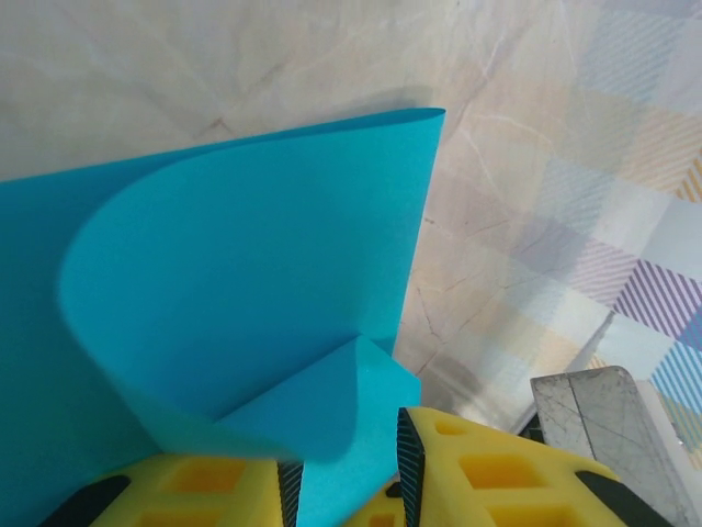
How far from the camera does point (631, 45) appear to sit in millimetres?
142

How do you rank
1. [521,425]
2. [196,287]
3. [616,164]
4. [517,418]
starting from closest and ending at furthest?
[196,287] < [616,164] < [517,418] < [521,425]

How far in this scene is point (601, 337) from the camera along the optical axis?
24.46 inches

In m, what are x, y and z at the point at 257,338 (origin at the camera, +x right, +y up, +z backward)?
(-0.015, -0.013, -0.076)

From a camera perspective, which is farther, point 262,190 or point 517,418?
point 517,418

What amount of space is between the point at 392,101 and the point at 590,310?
1.279 feet

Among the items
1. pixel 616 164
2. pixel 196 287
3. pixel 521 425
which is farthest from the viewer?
pixel 521 425

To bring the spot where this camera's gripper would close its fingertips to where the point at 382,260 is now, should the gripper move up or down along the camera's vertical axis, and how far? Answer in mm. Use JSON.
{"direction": "up", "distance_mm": 36}

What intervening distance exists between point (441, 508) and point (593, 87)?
135mm

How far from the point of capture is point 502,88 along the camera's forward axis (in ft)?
0.31

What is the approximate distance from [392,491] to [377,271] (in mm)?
106

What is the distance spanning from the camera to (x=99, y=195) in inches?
1.82

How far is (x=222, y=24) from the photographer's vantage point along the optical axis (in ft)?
0.15

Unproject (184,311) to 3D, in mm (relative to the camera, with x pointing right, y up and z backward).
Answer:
(-23, -7, -63)

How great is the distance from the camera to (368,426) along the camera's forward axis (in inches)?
4.41

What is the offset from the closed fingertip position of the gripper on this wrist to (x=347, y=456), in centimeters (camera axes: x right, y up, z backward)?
(0.0, -1.4, -1.7)

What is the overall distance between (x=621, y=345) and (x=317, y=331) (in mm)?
671

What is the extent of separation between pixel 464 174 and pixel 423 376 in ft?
0.25

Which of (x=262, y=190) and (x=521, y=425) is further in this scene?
(x=521, y=425)

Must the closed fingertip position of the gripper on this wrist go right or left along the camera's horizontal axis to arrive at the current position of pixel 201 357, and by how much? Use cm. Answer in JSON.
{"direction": "left", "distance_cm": 2.4}

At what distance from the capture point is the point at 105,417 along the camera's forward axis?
61 millimetres

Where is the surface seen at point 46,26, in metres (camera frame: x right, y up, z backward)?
(-0.025, 0.020, -0.036)

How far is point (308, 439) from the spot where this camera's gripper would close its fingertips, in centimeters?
1.0

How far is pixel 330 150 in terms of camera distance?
0.07 m

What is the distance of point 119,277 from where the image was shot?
0.05m
